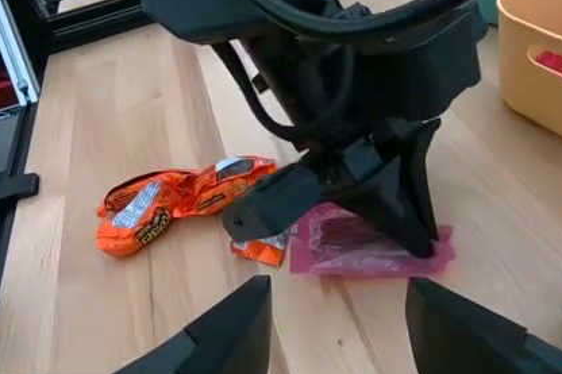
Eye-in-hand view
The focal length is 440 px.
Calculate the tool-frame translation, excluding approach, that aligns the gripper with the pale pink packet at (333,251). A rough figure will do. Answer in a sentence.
You'd move 0.01 metres right and 0.07 metres down.
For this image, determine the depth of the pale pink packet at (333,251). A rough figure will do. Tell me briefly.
Estimated at 0.28 metres.
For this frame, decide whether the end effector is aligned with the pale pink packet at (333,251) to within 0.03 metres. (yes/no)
No
